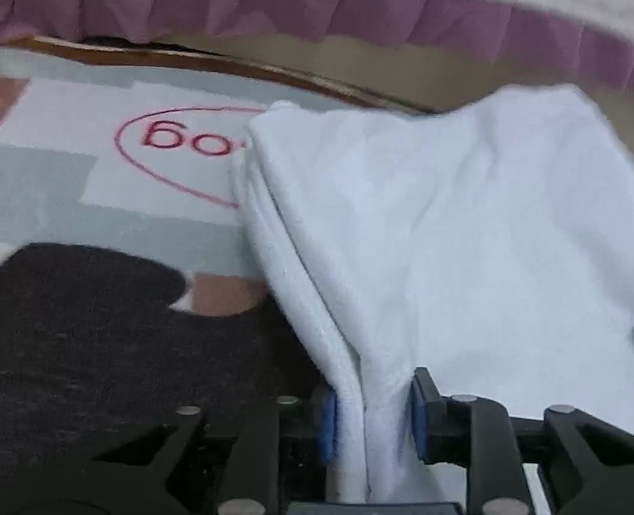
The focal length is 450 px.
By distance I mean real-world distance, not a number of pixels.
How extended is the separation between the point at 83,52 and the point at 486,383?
0.318 metres

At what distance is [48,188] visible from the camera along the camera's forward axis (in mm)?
190

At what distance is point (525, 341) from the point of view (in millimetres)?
177

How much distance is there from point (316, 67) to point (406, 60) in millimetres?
66

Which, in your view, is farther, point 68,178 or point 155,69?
point 155,69

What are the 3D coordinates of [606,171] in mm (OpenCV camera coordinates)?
(157, -50, 207)

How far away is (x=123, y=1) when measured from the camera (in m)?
0.249

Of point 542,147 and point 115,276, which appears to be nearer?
point 115,276

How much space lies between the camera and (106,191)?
200 mm

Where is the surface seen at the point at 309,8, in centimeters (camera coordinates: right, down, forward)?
(-0.9, -16.5, 26.4)

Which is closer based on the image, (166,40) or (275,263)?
(275,263)

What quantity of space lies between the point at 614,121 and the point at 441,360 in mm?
314

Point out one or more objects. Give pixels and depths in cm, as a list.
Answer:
- checked mat [4,187]: 18.2 cm

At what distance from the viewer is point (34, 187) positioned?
18.7 cm

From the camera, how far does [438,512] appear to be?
0.058 meters

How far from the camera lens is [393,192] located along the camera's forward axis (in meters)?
0.201

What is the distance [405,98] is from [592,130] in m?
0.148

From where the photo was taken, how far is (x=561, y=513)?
52mm
